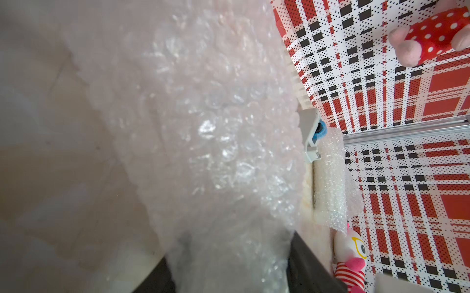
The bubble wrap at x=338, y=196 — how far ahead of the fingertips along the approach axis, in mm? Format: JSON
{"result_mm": 231}
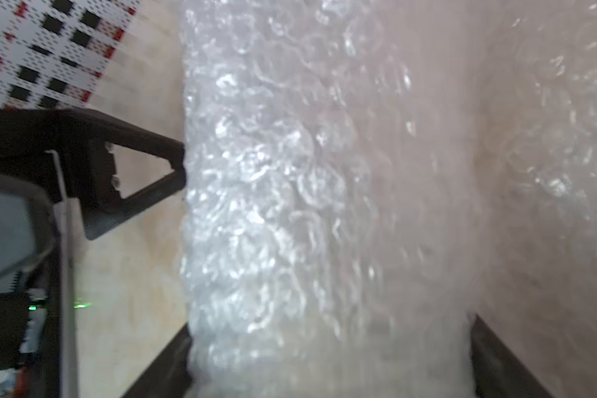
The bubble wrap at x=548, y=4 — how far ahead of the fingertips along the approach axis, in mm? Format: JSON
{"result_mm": 62}
